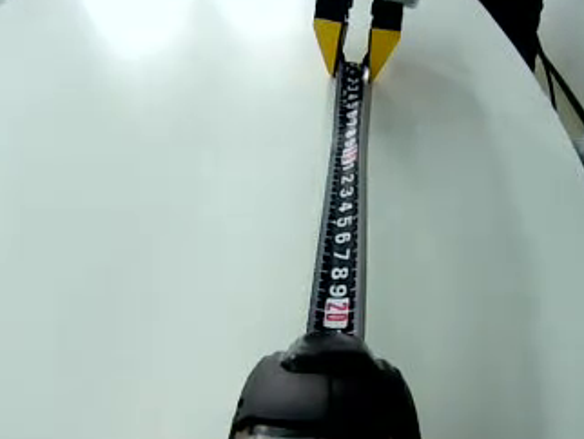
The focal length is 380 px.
Guess how far point (205,285) is from the lens. Round it.
17 centimeters
In this picture, how far from the camera is point (454,84)? Round it.
29 centimeters
Point (454,84) and point (474,296): distance? Round it.
20 centimeters
Check which of point (434,287) and point (155,147) is farther from the camera.
point (155,147)
From where the camera stands, is point (474,296) or point (223,80) closer?
point (474,296)
how far between point (223,80) and point (274,292)
Round it.
19 centimeters
